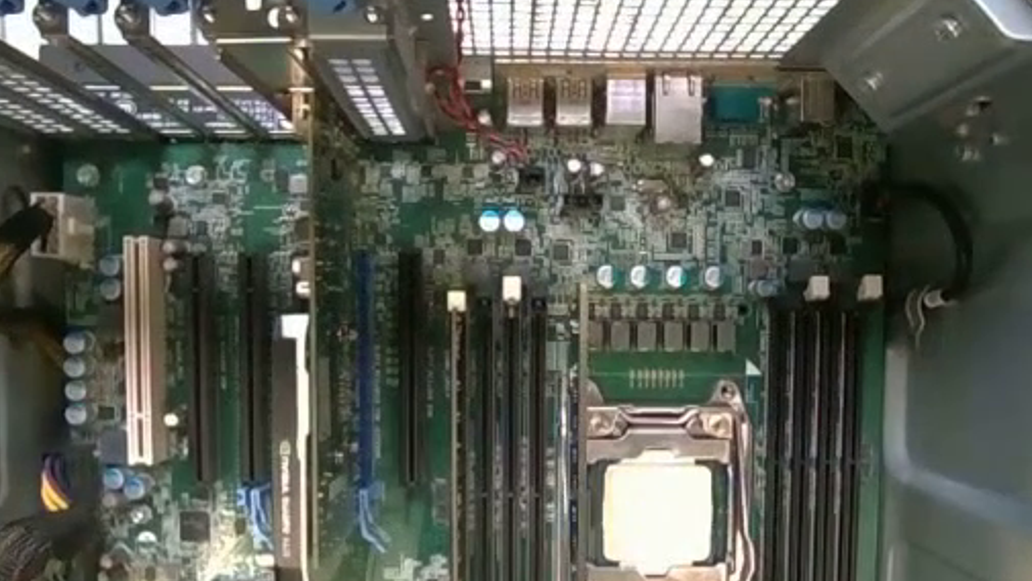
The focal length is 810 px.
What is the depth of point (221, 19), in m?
0.201
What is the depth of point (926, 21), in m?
0.203
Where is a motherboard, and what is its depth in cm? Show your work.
Position in the image: (477, 385)
Edges: (102, 464), (880, 433)
Span in pixels = √((880 - 102)² + (464 - 433)²) = 779 px
Physical span ≈ 30.6 cm
Depth = focal length × physical span / span in pixels = 810 × 30.6 / 779 = 31.8 cm
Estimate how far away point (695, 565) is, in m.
0.316
